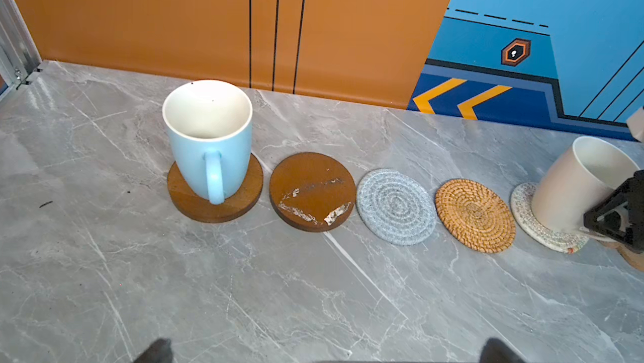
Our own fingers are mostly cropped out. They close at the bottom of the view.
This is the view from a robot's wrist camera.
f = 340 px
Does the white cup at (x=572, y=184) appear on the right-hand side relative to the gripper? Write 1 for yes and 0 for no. 1
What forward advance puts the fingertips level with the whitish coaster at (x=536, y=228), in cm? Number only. 30.0
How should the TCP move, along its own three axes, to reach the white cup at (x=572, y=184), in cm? 28.8 to the right, 10.4 down, 27.6 forward
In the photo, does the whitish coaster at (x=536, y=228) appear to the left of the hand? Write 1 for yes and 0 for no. 0
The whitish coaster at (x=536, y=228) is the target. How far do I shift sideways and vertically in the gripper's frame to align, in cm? 28.0 to the right, 18.0 down
